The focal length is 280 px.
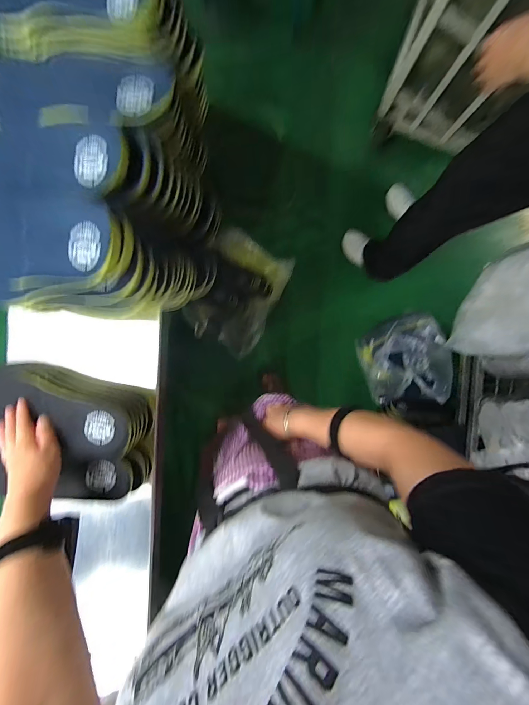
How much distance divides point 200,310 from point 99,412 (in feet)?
2.39

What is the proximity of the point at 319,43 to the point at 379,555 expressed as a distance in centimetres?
168.8

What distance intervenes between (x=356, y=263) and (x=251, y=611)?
1.11 metres

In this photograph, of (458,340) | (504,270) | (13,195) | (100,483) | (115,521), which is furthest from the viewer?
(458,340)

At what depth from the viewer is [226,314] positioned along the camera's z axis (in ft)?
3.27

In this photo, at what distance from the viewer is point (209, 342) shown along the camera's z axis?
1080 millimetres

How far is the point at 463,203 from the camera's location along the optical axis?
0.70 meters

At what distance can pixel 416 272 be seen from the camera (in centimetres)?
129.3

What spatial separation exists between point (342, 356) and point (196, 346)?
575 mm

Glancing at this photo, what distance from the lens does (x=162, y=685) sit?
17.9 cm

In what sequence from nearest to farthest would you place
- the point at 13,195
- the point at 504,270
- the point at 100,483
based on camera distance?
1. the point at 13,195
2. the point at 100,483
3. the point at 504,270

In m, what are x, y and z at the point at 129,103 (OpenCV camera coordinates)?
(-0.155, -0.287, 0.327)

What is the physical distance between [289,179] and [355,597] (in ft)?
4.16

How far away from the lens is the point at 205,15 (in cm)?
109.1

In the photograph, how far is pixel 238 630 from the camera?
0.604 feet

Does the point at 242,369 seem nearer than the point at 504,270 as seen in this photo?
No

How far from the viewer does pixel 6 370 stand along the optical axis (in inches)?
17.06

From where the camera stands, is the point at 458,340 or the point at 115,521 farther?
the point at 458,340

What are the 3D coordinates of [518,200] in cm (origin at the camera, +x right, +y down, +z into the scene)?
(55.7, -33.3, 62.2)

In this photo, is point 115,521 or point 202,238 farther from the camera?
point 115,521

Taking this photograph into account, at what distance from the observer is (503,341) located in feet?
2.47

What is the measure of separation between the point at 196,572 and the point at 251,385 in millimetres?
853

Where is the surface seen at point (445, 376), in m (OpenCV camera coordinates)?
(0.653, 0.086, 1.025)
